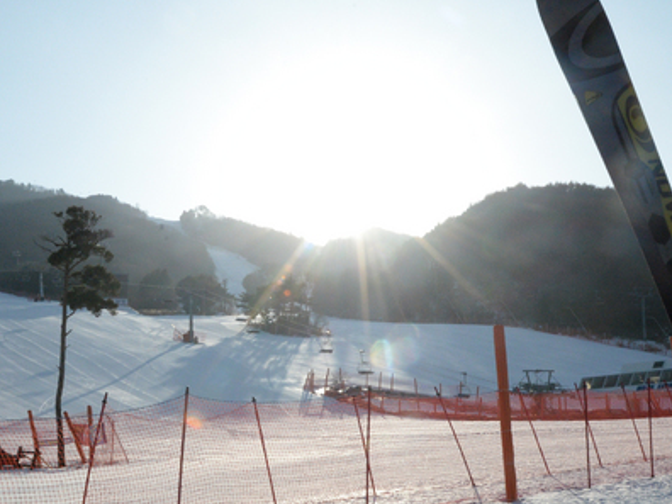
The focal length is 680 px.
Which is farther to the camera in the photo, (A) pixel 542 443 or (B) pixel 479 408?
(B) pixel 479 408

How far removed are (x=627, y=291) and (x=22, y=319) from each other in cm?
6216

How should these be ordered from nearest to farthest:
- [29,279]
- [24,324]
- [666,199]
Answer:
1. [666,199]
2. [24,324]
3. [29,279]

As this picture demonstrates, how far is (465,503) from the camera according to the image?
27.3 feet

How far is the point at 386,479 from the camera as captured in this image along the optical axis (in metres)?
11.0

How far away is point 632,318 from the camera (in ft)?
243

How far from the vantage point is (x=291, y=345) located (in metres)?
49.6

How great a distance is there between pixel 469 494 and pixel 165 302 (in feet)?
221

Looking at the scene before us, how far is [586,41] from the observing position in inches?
114

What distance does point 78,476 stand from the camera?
44.4ft

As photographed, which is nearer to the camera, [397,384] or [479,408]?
[479,408]

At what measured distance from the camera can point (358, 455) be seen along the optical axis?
14.5m

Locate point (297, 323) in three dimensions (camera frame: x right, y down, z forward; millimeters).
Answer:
(-3304, 6113, 57554)

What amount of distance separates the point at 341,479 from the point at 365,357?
3657 centimetres

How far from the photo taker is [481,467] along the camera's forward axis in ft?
39.6

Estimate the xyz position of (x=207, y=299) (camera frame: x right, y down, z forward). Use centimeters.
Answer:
(-1443, 538, 7527)

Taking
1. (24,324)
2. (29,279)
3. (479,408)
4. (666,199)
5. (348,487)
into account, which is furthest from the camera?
(29,279)

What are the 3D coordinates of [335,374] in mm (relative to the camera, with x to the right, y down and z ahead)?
(-88, 7293, 40213)

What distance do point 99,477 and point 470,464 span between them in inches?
282

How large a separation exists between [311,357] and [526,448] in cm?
3135

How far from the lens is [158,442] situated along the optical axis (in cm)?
1960

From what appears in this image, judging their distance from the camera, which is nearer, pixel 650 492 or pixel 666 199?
pixel 666 199

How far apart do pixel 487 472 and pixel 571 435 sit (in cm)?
808
